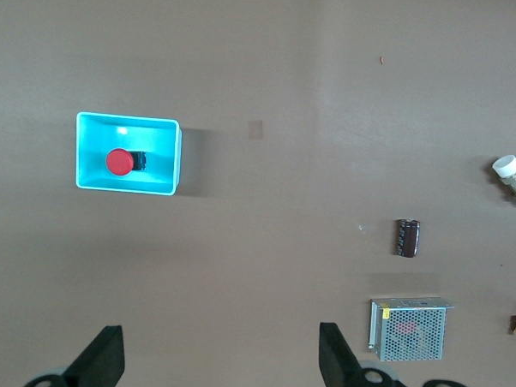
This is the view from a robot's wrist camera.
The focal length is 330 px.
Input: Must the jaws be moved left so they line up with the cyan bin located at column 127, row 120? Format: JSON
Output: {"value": true}
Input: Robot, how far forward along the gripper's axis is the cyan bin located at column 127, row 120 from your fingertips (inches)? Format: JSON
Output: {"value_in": 13.5}
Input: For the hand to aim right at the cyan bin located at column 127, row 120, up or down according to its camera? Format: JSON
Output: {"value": "up"}
